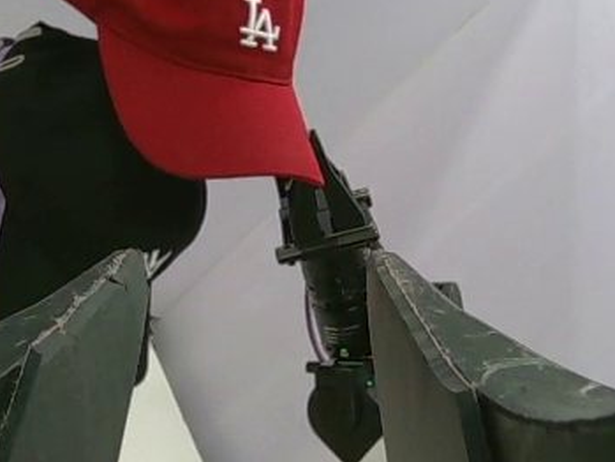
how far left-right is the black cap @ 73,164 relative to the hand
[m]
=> Left by 0.133 m
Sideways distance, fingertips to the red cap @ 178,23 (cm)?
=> Left by 5.8 cm
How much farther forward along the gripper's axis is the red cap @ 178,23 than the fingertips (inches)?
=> 10.4 in
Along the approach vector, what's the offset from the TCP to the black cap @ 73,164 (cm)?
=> 21.9 cm
